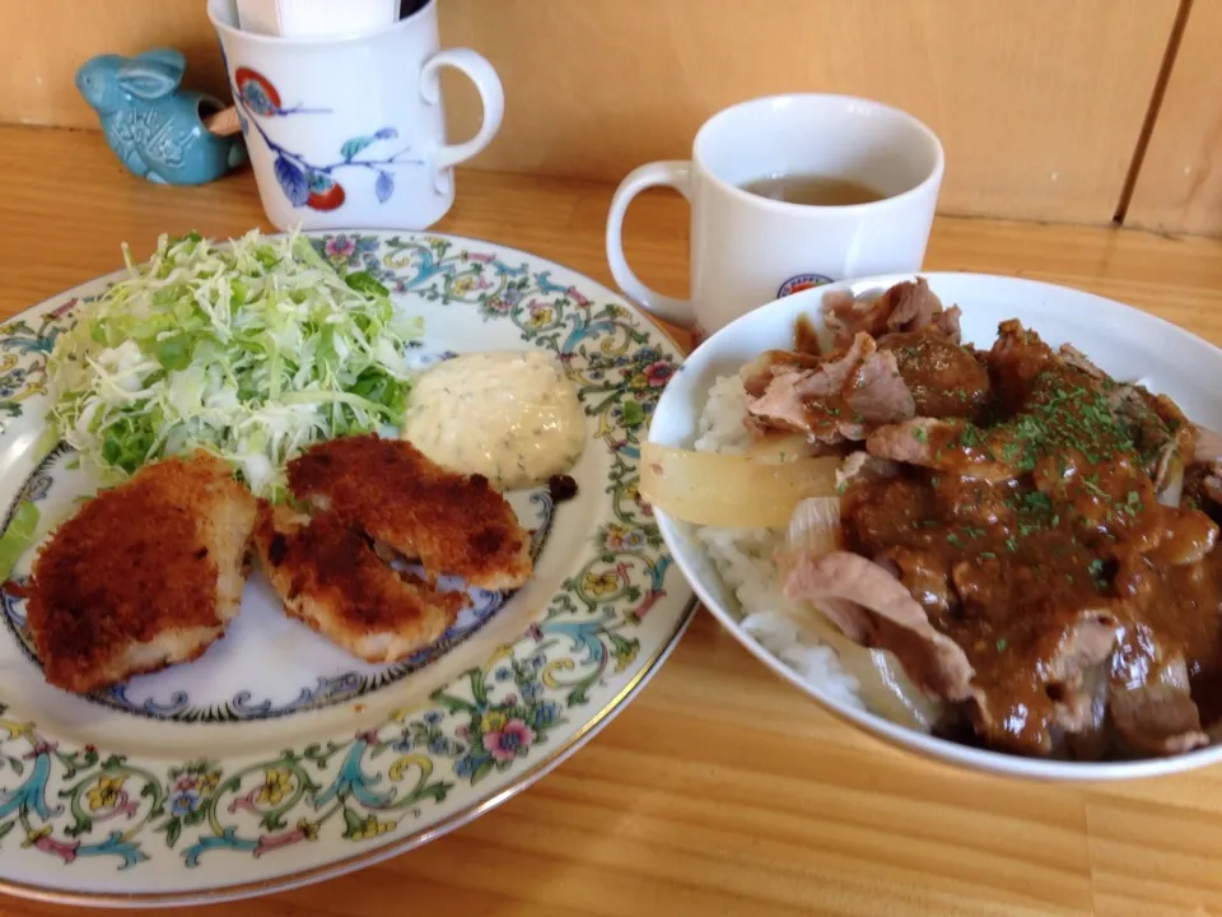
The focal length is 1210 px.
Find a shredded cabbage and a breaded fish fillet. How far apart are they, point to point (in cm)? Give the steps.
Shredded cabbage: pixel (231, 358), depth ≈ 43.5 cm
Breaded fish fillet: pixel (418, 507), depth ≈ 37.9 cm
Difference across the image ≈ 9.1 cm
Depth difference = 43.5 - 37.9 = 5.6 cm
Straight-line distance = √(difference across the image² + depth difference²) = √(9.1² + 5.6²) = 10.7 cm
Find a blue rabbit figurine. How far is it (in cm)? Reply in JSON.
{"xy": [157, 117], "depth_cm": 52.6}
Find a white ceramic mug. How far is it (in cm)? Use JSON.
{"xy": [783, 229], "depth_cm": 36.4}
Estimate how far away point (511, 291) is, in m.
0.464
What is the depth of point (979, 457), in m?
0.302
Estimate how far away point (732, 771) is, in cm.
32.4
